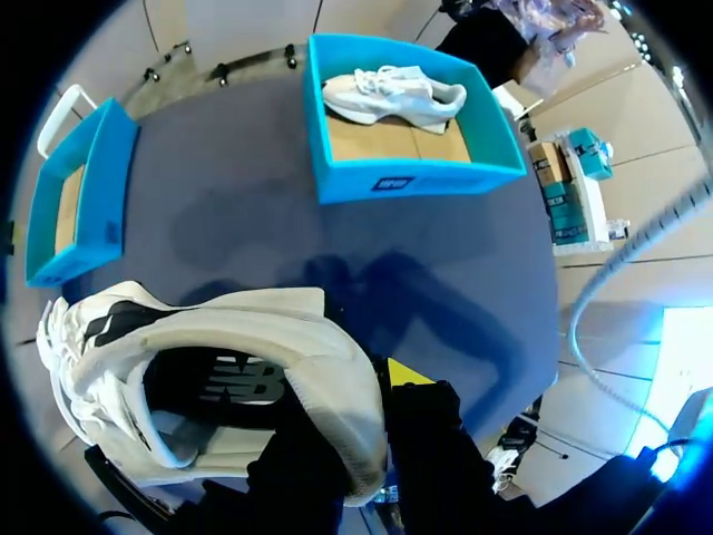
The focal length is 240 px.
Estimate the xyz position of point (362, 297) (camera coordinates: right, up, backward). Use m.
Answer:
(-0.016, -0.038, -0.389)

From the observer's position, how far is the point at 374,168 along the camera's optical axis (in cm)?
26.4

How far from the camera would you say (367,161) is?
9.79 inches

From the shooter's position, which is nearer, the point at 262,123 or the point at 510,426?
the point at 262,123

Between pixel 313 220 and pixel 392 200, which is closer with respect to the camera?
pixel 313 220

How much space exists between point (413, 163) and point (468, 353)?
1.293 ft

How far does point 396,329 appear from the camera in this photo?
1.330ft

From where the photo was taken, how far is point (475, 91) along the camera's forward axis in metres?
0.377

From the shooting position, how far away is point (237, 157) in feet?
1.069

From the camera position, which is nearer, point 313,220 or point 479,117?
point 313,220

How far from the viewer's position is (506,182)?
394 mm

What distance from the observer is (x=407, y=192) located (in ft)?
1.280

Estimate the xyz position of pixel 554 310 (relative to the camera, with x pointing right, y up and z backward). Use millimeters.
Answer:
(578, -115, -575)

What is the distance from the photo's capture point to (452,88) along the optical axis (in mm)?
345

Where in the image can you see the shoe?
(211,380)

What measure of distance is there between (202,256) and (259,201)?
133 mm

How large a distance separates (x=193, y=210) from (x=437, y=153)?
1.601 ft

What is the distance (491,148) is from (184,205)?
60.9 cm
